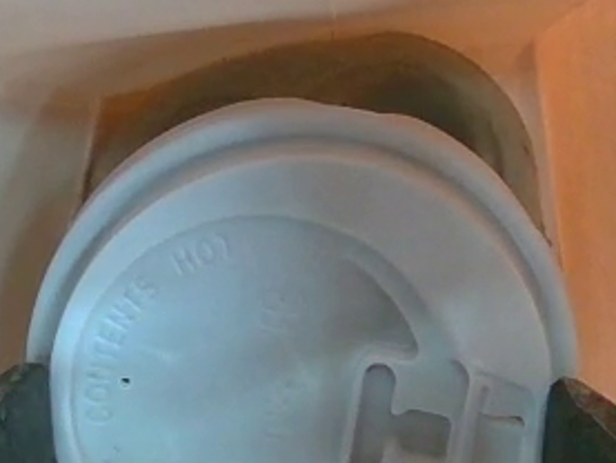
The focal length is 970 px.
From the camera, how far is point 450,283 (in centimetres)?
14.0

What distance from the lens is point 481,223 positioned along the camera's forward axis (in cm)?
14.0

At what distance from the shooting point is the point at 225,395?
0.472ft

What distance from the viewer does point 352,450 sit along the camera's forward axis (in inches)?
5.59

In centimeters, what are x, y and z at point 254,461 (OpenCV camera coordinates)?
(-0.8, 3.5, 14.3)

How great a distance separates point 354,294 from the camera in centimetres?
14.3

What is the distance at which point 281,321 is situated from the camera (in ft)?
0.470

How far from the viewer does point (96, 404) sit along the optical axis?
0.143 metres

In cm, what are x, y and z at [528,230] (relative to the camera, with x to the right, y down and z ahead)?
(3.2, 0.0, 14.1)

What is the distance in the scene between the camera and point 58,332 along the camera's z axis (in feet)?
0.466

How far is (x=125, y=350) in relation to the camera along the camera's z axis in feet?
0.469

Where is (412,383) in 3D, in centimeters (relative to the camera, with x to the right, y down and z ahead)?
(1.5, 2.2, 14.1)
